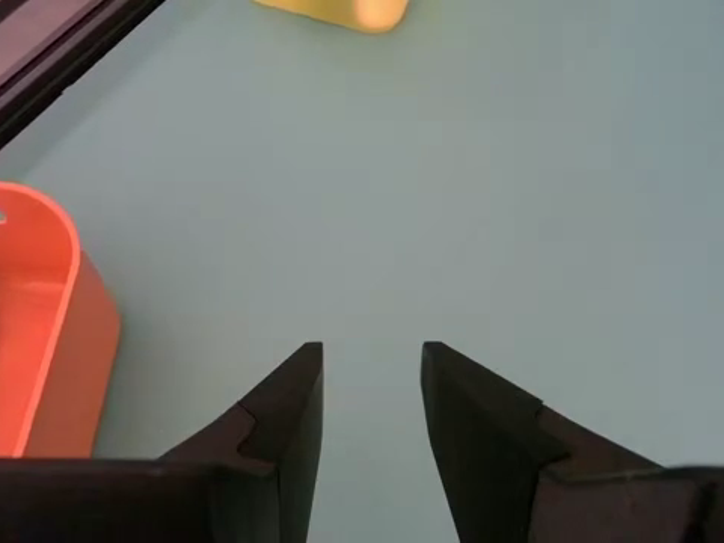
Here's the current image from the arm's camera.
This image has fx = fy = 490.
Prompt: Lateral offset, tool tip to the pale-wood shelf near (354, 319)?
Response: I'd need a view that shows the pale-wood shelf, and this one doesn't.

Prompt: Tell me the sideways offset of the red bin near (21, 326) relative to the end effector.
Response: Just about 16.4cm left.

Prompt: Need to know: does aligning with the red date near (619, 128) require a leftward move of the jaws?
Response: I can't see the red date here.

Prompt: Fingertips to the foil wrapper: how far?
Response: I don't see the foil wrapper anywhere in the frame.

